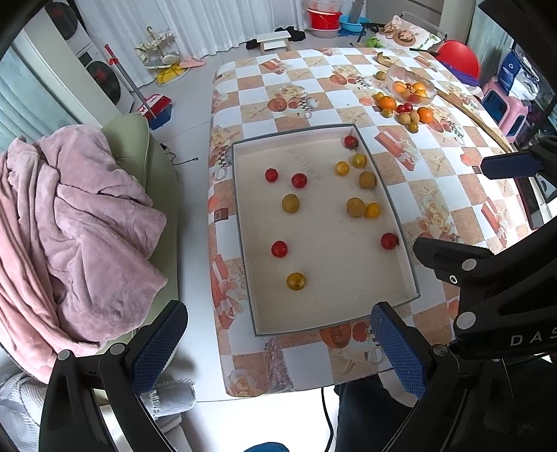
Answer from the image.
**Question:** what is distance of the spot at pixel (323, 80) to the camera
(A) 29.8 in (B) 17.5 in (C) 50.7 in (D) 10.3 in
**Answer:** B

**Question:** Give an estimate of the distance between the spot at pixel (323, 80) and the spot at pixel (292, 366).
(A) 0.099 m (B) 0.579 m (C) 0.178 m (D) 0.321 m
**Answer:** B

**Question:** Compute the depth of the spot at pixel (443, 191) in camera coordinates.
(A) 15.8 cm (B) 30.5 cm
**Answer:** B

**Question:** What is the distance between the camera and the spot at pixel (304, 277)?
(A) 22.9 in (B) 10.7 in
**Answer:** B

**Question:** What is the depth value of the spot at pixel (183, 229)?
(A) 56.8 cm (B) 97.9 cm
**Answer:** B

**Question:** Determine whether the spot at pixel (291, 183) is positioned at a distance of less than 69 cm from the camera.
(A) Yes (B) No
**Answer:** A

